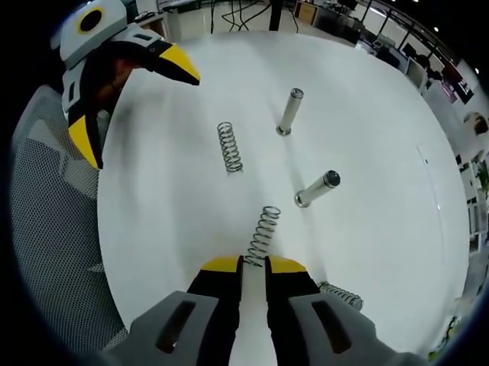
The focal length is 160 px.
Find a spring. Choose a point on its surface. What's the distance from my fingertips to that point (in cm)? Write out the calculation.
Where the fingertips would meet: at (254, 259), depth ≈ 12.5 cm
Spring: at (265, 229), depth ≈ 13.8 cm
Forward = object depth - fingertip depth = 13.8 - 12.5 = 1.3 cm
Right of the fingertips ≈ 0.9 cm
Down from the fingertips ≈ -2.4 cm
Total distance = sqrt(forward^2 + right^2 + down^2) = sqrt(1.3^2 + 0.9^2 + (-2.4)^2) = 2.9 cm
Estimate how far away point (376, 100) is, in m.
0.23
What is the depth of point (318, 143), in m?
0.17
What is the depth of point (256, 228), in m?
0.14
